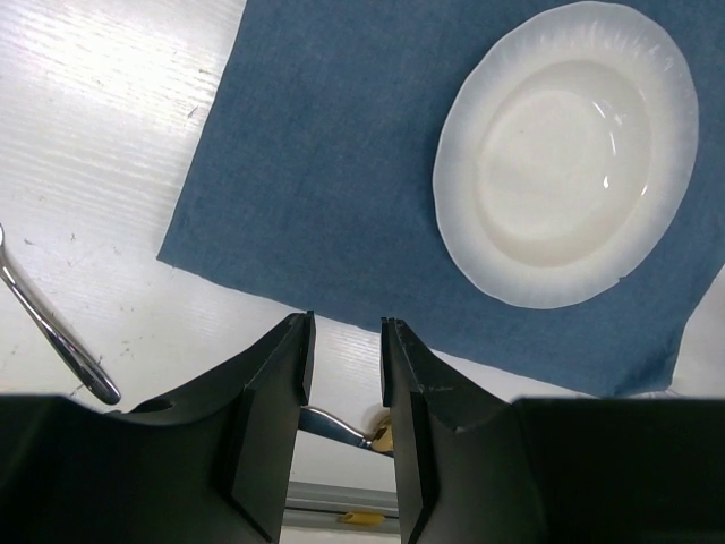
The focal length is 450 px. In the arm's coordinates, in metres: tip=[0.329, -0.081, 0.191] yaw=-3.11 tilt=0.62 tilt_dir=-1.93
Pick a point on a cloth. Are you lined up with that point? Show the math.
Cloth: at (306, 204)
Going straight down, the gripper lands at: (288, 225)
Error right in the image ≈ 0.013 m
Error up in the image ≈ 0.015 m
Image right, in the arm's axes = (cos(yaw), sin(yaw)) = (cos(-3.11), sin(-3.11)) = (-1.000, -0.032)
Image up, in the arm's axes = (-sin(yaw), cos(yaw)) = (0.032, -1.000)
Move = error right × image right + error up × image up = 0.013 × (-1.000, -0.032) + 0.015 × (0.032, -1.000) = (-0.013, -0.015) m
Goal = tip + move = (0.329, -0.081) + (-0.013, -0.015) = (0.316, -0.096) m
Length of the move = √((-0.013)² + (-0.015)²) = 0.01985 m
Lined up (within 0.02 m)? 0.01985 < 0.02, so yes
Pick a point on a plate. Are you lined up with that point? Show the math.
Plate: at (568, 147)
Going straight down, the gripper lands at: (288, 225)
Error right in the image ≈ 0.210 m
Error up in the image ≈ 0.053 m
Image right, in the arm's axes = (cos(yaw), sin(yaw)) = (cos(-3.11), sin(-3.11)) = (-1.000, -0.032)
Image up, in the arm's axes = (-sin(yaw), cos(yaw)) = (0.032, -1.000)
Move = error right × image right + error up × image up = 0.210 × (-1.000, -0.032) + 0.053 × (0.032, -1.000) = (-0.208, -0.060) m
Goal = tip + move = (0.329, -0.081) + (-0.208, -0.060) = (0.121, -0.141) m
Length of the move = √((-0.208)² + (-0.060)²) = 0.216 m
Lined up (within 0.02 m)? 0.216 ≥ 0.02, so no
